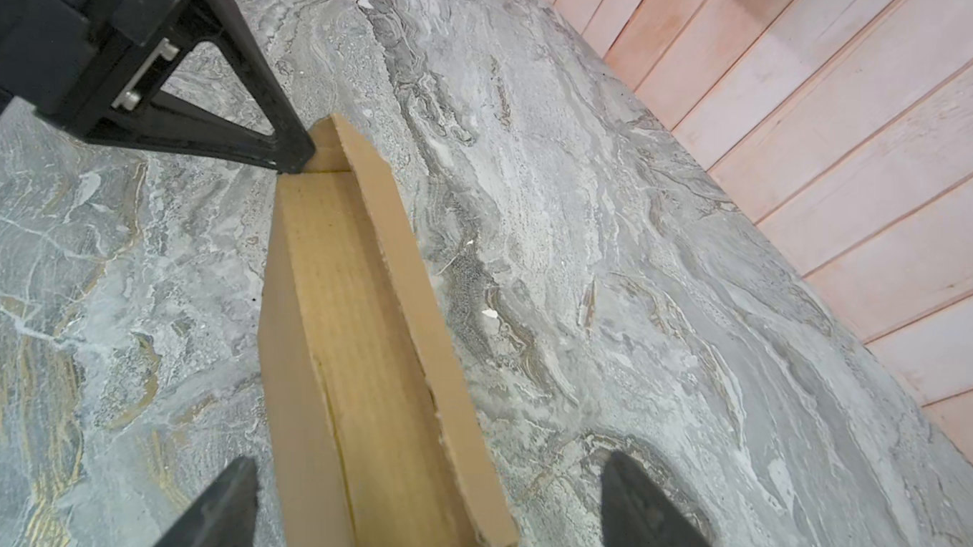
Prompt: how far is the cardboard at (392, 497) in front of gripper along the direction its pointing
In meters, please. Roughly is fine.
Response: 0.04m.

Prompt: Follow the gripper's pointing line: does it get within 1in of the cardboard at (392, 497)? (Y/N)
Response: N.

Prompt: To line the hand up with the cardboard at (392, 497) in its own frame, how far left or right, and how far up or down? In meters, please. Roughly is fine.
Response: Left 0.01m and down 0.06m.

